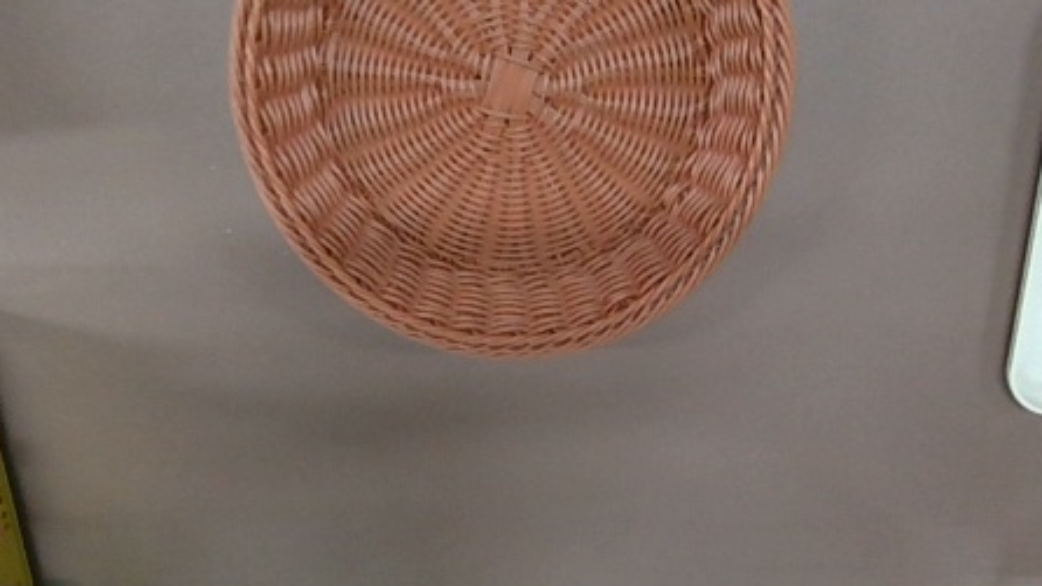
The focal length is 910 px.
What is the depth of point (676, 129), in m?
0.519
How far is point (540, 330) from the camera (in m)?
0.531
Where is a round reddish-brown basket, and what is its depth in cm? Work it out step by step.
Pixel: (515, 38)
Endpoints: (234, 92), (790, 92)
Span in the image = 790 - 234 = 556 px
Actual span ~ 28.9 cm
Distance = focal length * actual span / span in the image = 910 * 28.9 / 556 = 47.3 cm
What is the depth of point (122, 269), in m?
0.568
